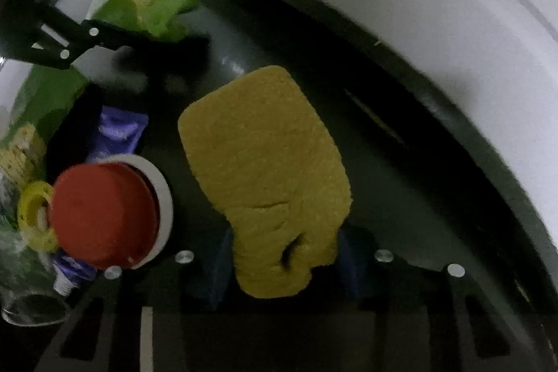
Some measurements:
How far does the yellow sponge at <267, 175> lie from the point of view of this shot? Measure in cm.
Roughly 10.1cm from the viewpoint.
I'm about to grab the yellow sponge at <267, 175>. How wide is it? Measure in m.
My estimate is 0.059m.
